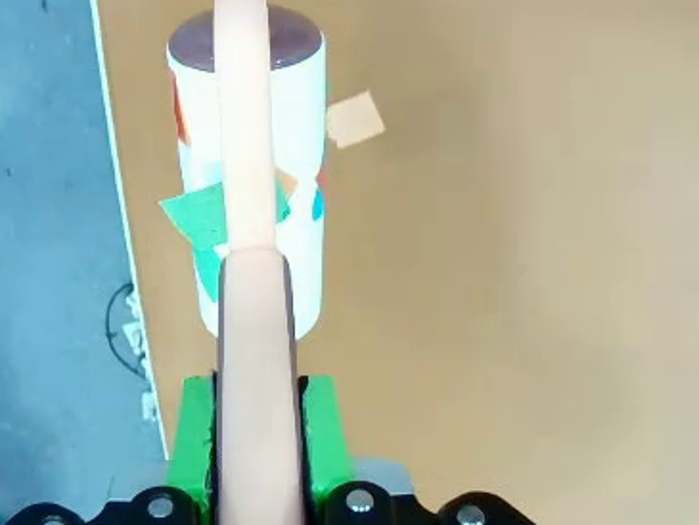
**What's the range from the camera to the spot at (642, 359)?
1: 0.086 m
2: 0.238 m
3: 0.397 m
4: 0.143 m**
3

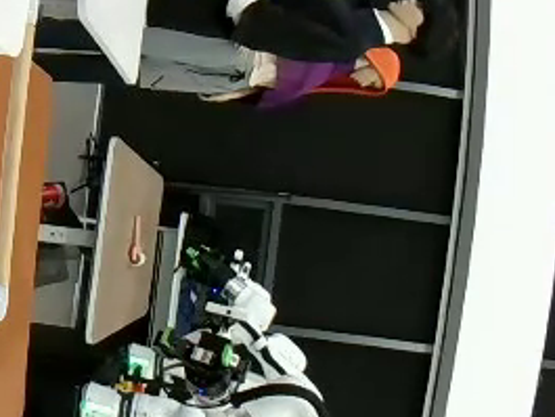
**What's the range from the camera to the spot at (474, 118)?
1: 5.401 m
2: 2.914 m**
1

